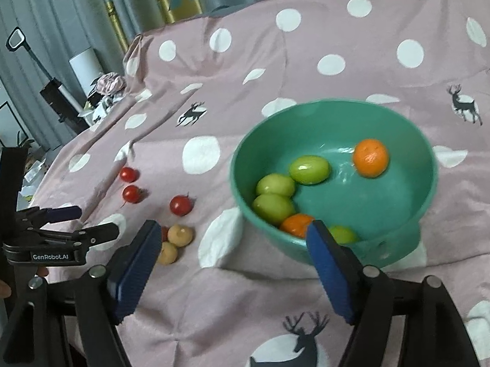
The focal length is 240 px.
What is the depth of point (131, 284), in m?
0.07
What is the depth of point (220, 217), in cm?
25.7
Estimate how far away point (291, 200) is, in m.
0.27
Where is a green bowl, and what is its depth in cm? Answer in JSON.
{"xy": [384, 209], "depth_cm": 22.1}
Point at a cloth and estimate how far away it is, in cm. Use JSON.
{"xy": [399, 40], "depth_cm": 39.4}
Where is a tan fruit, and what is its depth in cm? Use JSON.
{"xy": [180, 234], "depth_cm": 25.4}
